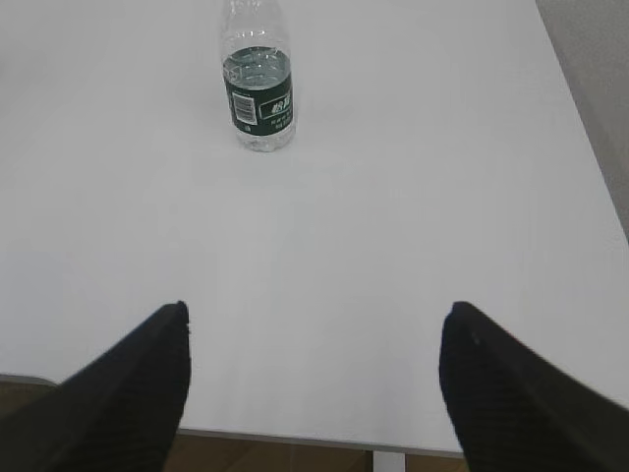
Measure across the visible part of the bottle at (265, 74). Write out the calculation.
Real size ≈ 5.8 cm
Opposite edges: (223, 78), (291, 72)
Size in pixels = √((291 - 223)² + (78 - 72)²) = 68 px
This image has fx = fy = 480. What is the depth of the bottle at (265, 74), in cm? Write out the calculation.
Distance = focal length × real size / size in pixels = 480 × 5.8 / 68 = 40.9 cm
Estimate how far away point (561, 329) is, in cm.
36.4
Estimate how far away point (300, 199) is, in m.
0.435
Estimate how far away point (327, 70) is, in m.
0.551
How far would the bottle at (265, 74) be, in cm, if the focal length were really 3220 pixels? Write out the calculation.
Distance = focal length × real size / size in pixels = 3220 × 5.8 / 68 = 274.6 cm
